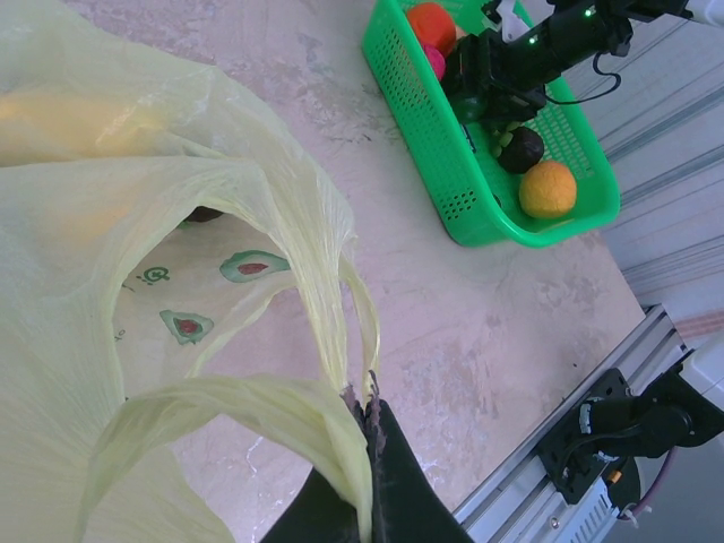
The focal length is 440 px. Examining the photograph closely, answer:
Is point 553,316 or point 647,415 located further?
point 553,316

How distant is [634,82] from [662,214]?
0.204 meters

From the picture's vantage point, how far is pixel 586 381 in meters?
0.546

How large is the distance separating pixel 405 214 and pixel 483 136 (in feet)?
0.685

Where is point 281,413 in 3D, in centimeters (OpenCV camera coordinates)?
(-1.4, 2.7, 8.3)

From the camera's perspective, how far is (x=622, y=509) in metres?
0.499

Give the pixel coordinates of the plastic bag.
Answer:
(227, 192)

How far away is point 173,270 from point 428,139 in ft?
0.983

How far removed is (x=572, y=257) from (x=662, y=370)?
219 mm

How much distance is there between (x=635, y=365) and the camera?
2.014 ft

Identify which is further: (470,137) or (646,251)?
(646,251)

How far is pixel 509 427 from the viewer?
18.08 inches

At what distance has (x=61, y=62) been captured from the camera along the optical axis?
0.303 meters

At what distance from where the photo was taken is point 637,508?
508mm

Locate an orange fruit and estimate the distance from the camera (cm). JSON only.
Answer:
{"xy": [549, 188], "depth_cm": 54.4}

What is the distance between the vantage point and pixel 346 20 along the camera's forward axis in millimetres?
559

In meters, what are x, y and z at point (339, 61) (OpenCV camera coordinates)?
(-0.021, -0.248, 0.525)

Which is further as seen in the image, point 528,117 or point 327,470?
point 528,117

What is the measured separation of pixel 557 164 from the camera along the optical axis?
556mm
